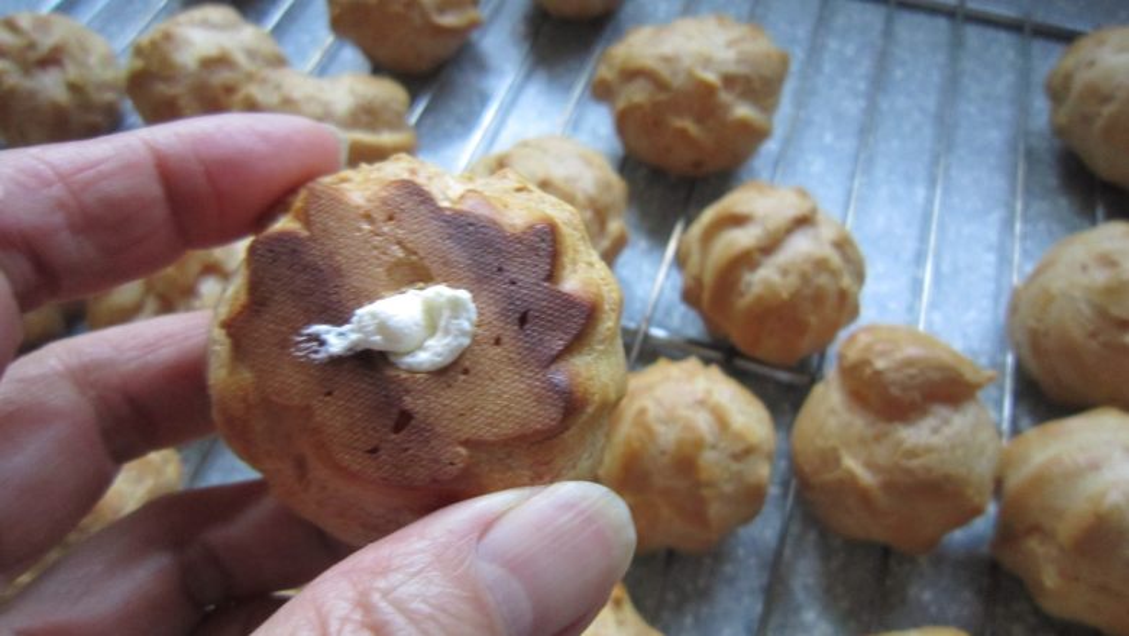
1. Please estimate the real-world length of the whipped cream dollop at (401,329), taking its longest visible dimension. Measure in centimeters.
2.1 cm
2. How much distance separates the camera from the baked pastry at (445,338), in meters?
0.171 m
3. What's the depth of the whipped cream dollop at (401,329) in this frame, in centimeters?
17.0 cm
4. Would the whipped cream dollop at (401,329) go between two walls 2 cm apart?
yep
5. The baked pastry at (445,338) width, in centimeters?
4.8 cm
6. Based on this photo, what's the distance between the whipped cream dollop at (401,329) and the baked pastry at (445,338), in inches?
0.2 in
